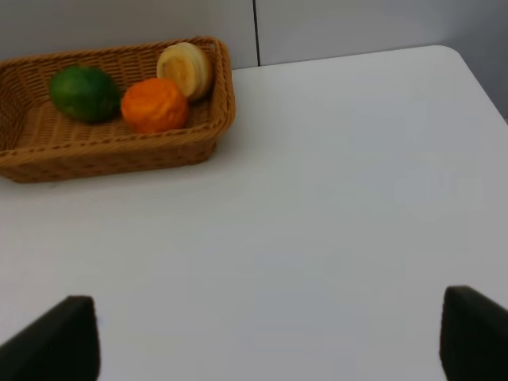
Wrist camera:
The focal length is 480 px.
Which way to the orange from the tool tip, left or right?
left
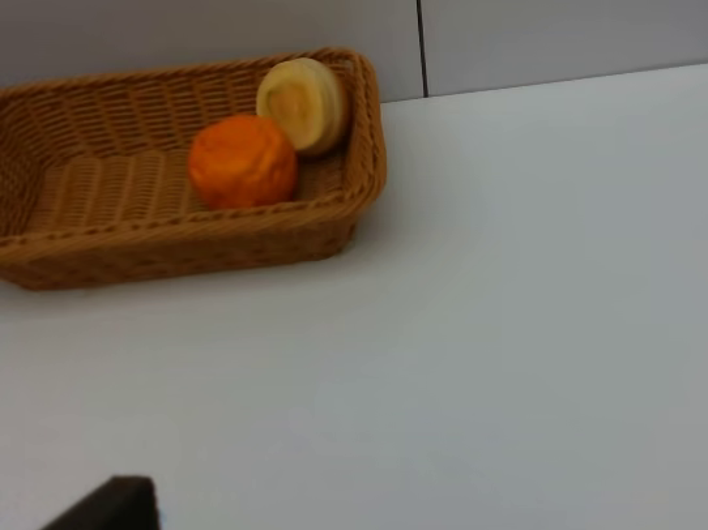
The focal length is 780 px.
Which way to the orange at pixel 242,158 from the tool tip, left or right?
left
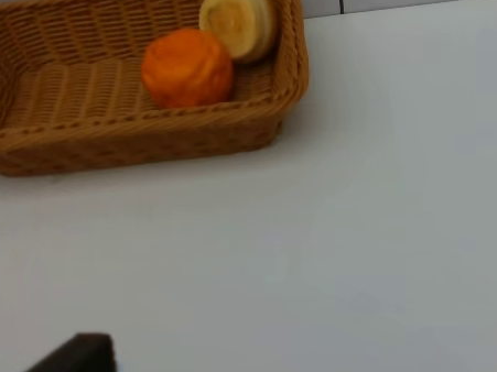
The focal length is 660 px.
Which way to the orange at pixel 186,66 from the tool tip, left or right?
left
